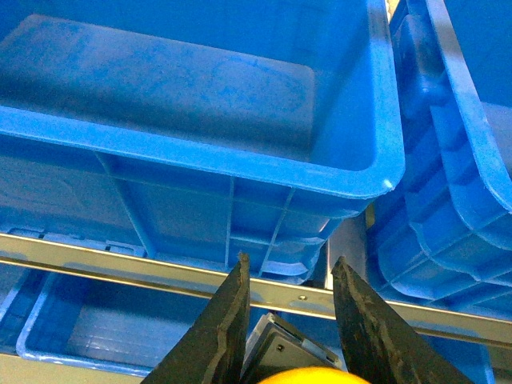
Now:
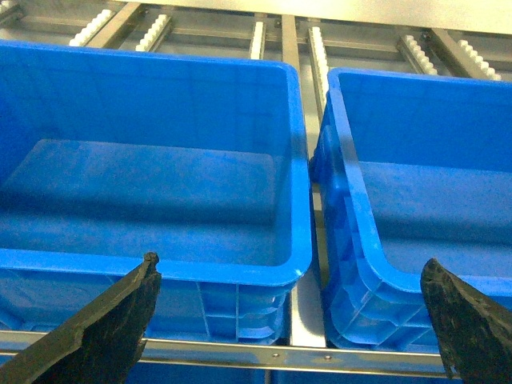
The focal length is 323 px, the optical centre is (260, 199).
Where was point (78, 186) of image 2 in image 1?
[76, 76]
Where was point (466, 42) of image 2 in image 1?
out of view
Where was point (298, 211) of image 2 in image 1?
[382, 105]
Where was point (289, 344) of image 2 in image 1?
[322, 287]
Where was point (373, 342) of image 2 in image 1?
[427, 296]
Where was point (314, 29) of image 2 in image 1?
out of view
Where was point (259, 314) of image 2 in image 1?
[298, 245]
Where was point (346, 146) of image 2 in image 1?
[446, 34]
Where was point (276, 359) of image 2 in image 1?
[301, 302]
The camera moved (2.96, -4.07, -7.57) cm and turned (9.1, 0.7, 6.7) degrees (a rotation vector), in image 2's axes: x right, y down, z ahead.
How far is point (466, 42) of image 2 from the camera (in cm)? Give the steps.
Match in image 1: out of view, so can't triangulate
Estimated depth ≈ 94.1 cm
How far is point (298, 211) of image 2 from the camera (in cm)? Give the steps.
Match in image 1: (382, 105)
Lens distortion: small
With the camera's turn undone = (382, 105) rotated by (-9.1, -0.7, -6.7) degrees = (365, 146)
Shift in x = 365 - 298 = 67 px
Pixels from centre = 365 - 260 = 105 px
Depth = (focal length * move right - pixels from centre * move ahead) / shift = (323 * 2.96 - 105 * (-7.57)) / 67 = (956.08 - (-794.85)) / 67 = 1750.93 / 67 = 26.1 cm
